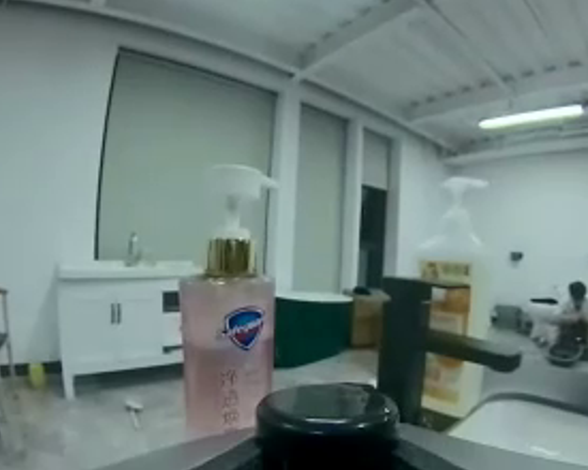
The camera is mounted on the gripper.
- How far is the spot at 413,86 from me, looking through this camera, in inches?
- About 137.3 in from the camera.
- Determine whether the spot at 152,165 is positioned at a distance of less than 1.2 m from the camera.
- No.
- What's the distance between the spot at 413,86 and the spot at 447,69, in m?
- Approximately 0.496 m.
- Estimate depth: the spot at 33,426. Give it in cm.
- Roughly 127.9 cm.
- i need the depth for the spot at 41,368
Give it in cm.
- Roughly 175.1 cm.
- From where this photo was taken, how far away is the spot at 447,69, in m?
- 3.046 m or so.
